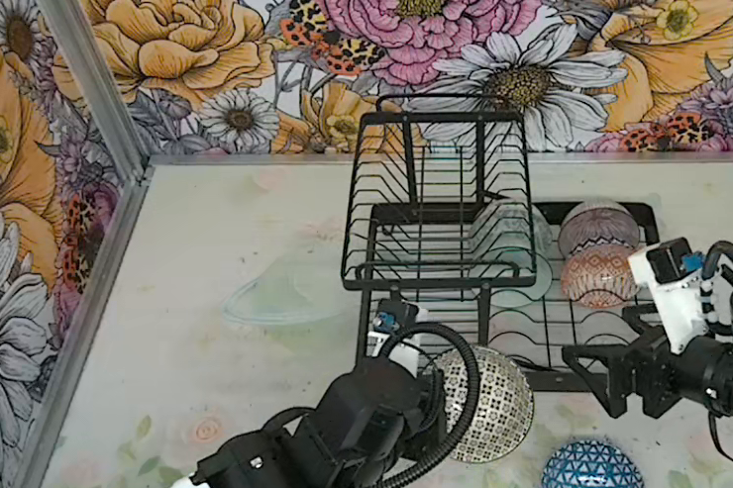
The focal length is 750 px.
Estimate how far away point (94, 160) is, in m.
1.17
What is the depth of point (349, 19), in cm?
108.0
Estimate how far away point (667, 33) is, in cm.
110.0
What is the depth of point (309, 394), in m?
0.98
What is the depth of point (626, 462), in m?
0.86
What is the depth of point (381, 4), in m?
1.06
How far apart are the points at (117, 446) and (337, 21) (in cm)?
63.6
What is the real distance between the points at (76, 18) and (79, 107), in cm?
13.7
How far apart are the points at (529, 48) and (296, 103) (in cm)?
37.7
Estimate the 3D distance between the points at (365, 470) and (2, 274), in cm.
60.6
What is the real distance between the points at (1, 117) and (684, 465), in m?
0.93
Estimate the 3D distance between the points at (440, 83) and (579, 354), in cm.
61.0
